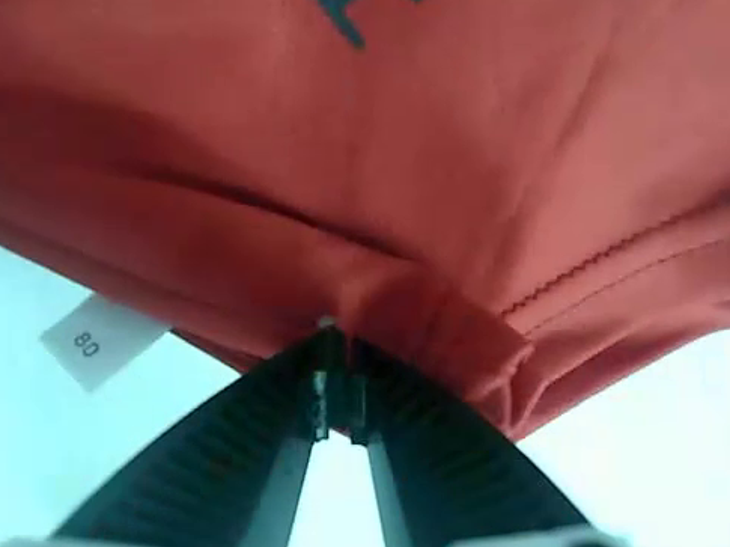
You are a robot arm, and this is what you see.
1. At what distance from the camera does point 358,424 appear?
12.3 cm.
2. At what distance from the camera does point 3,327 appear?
18.5 cm.
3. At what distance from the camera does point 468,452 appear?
10.0 cm.
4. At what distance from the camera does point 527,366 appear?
16.2 cm.
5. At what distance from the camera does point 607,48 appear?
13.3 cm.
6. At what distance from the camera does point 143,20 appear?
13.4 cm.
